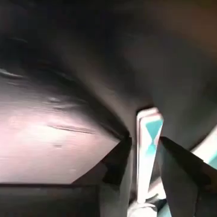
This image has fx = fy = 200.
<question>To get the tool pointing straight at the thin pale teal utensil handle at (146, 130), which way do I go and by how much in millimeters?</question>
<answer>right 1 millimeter and up 11 millimeters</answer>
